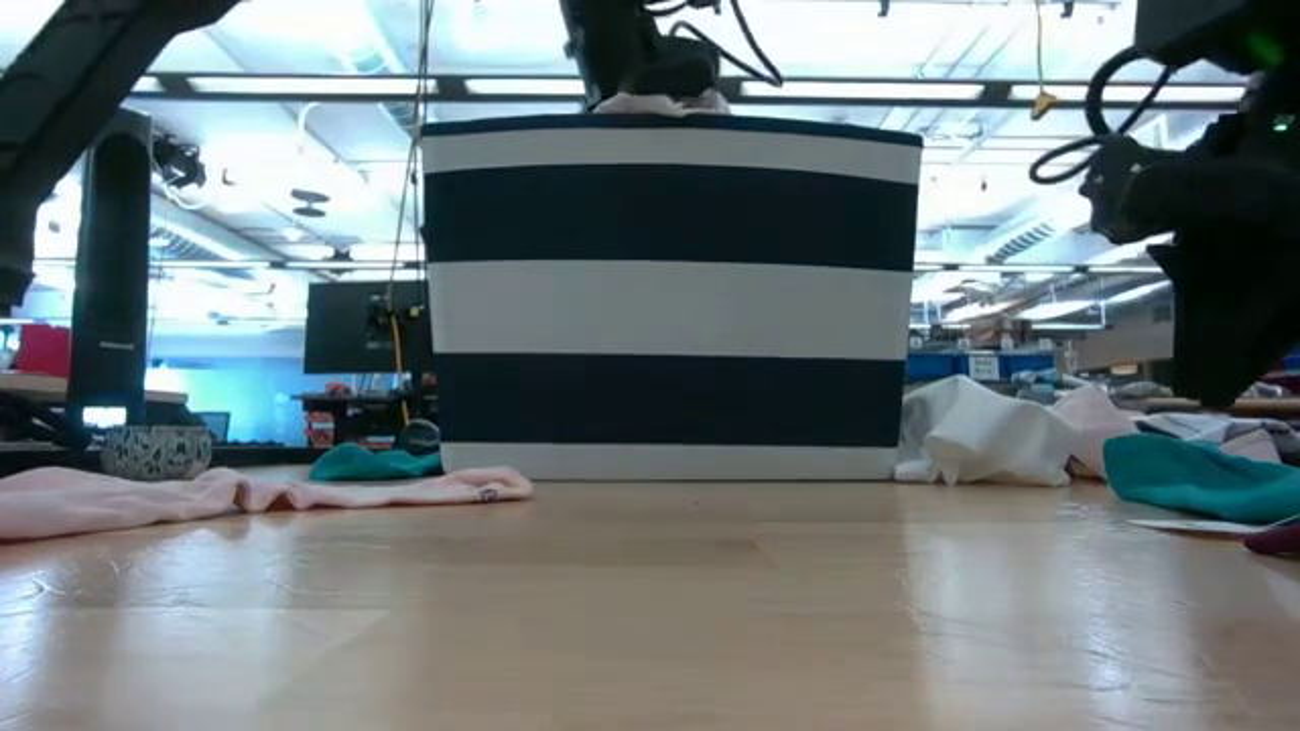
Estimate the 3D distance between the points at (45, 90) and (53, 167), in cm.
4.7
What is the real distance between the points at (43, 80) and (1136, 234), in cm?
66.1
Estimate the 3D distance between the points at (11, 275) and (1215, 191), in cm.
64.6
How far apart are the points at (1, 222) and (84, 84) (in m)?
0.096
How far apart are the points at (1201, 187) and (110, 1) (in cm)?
59.8
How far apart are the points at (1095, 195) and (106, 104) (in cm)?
61.2
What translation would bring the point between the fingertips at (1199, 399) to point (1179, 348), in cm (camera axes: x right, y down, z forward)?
-2.3, -2.7, -1.5
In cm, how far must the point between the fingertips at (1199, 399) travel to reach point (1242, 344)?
4.3
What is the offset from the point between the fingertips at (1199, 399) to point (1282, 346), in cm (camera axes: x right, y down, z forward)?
3.8, -2.8, -0.7
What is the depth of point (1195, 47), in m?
0.310
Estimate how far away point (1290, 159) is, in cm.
31.6
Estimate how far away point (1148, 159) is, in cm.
35.7
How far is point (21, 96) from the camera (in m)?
0.387
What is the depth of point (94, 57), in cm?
39.9
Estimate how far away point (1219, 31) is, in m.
0.295
